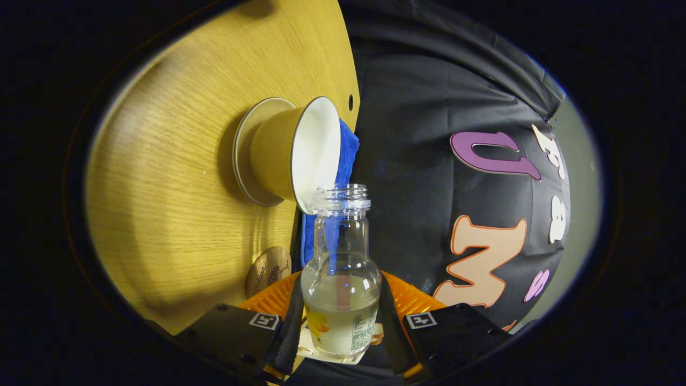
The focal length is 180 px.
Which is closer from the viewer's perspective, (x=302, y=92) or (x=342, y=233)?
(x=342, y=233)

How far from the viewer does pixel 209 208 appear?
0.092 metres

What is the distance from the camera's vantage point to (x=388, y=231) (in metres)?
0.471

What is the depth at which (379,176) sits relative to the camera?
522 mm

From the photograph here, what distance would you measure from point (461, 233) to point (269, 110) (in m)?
0.533

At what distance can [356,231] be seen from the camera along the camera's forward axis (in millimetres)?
107

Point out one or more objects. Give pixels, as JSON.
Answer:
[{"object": "teacup", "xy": [300, 153]}, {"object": "round wooden coaster", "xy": [268, 270]}, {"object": "clear water bottle", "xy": [341, 279]}]

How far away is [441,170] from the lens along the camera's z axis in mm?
464

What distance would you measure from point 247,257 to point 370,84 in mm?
806

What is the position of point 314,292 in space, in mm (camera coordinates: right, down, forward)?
(-20, 74, 98)

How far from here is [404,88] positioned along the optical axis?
0.553m

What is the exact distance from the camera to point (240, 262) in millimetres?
126

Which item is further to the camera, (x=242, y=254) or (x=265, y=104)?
(x=242, y=254)

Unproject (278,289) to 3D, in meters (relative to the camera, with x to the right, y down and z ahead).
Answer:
(-0.048, 0.077, 0.100)

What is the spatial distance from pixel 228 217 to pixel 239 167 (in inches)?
1.93

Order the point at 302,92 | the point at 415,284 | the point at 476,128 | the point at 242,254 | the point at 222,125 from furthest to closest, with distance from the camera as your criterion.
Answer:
1. the point at 476,128
2. the point at 415,284
3. the point at 302,92
4. the point at 242,254
5. the point at 222,125

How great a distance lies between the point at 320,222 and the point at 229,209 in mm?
77

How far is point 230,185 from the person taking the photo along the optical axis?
111mm
